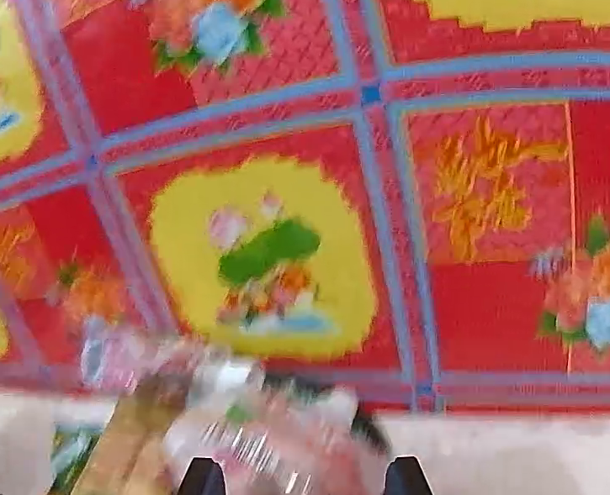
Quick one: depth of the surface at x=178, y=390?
The camera is 21.7 centimetres from the surface at x=178, y=390.

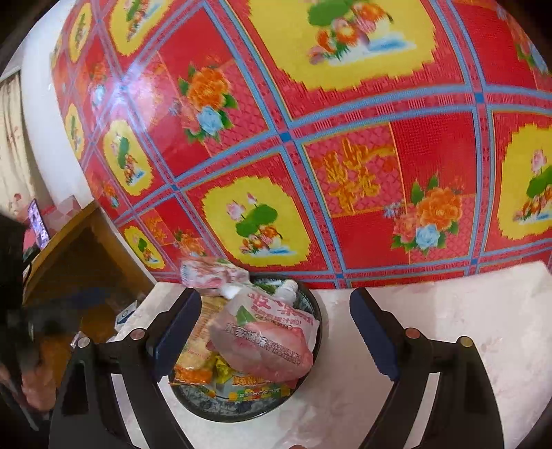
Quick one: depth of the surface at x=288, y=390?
The camera is 11.7 centimetres from the surface at x=288, y=390.

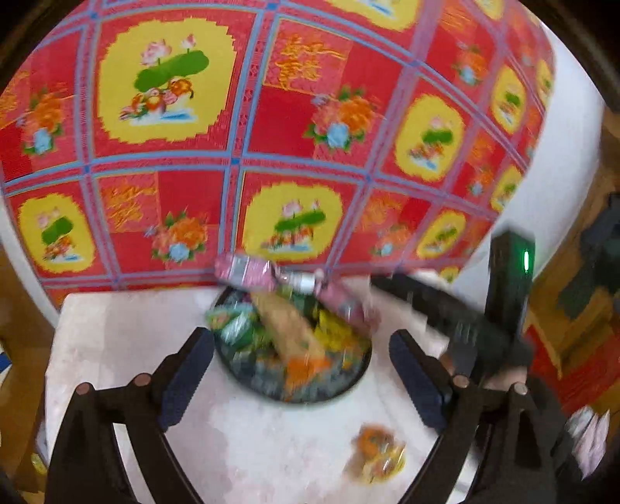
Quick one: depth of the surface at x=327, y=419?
The camera is 19.3 centimetres from the surface at x=327, y=419.

